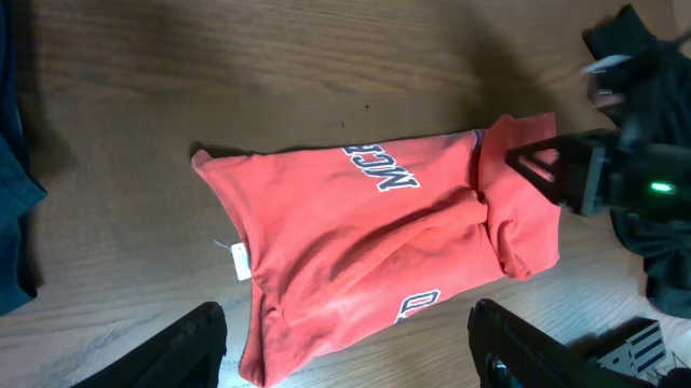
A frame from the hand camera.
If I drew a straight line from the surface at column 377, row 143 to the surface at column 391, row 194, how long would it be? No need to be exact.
59 mm

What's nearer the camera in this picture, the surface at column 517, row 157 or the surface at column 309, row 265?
The surface at column 309, row 265

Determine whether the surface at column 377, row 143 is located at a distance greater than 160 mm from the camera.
Yep

